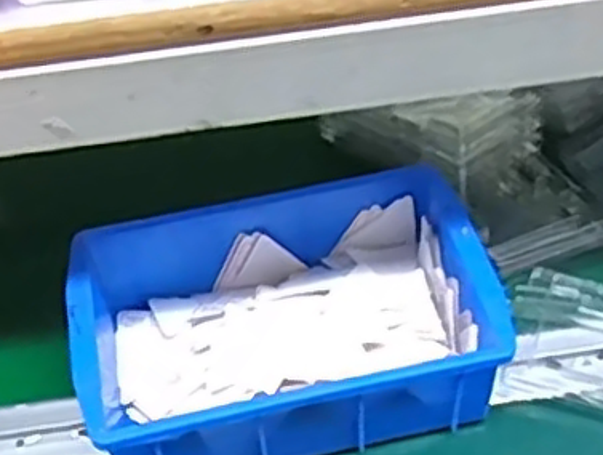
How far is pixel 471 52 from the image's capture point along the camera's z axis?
378 mm

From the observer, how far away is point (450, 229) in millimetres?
498

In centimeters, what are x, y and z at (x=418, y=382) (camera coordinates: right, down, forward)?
(5.4, 7.2, 44.5)

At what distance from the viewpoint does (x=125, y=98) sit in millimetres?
373

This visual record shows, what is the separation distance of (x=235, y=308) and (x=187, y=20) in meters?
0.198

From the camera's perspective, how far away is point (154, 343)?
1.656 feet

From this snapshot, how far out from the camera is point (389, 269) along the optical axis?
1.758ft

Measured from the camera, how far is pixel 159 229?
515mm

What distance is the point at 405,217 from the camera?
530 millimetres

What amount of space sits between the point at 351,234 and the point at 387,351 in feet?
0.274

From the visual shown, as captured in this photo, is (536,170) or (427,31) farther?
(536,170)

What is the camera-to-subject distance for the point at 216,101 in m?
0.381

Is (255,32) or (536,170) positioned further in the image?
(536,170)

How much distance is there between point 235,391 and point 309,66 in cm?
16.8

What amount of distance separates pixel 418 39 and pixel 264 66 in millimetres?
59

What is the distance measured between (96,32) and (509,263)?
27.7cm

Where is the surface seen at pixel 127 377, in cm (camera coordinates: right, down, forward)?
(-9.1, 7.8, 50.0)

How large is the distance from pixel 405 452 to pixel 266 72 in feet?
0.678

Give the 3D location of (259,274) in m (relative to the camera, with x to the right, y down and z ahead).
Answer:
(-0.023, 0.027, 0.544)

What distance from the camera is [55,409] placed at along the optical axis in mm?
506
